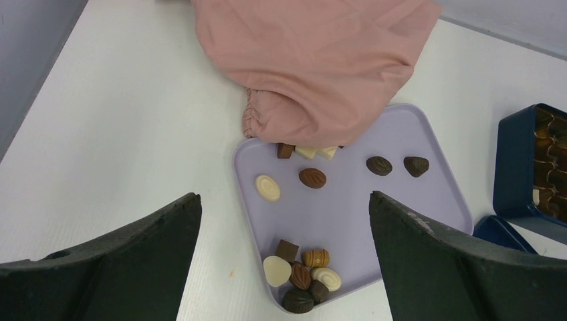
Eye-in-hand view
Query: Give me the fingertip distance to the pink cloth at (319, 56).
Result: 30.5 cm.
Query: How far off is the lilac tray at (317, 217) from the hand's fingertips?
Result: 23.5 cm.
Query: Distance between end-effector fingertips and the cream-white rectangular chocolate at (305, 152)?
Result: 23.7 cm.
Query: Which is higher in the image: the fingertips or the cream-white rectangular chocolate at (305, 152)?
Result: The cream-white rectangular chocolate at (305, 152).
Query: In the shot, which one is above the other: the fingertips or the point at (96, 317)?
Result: The fingertips.
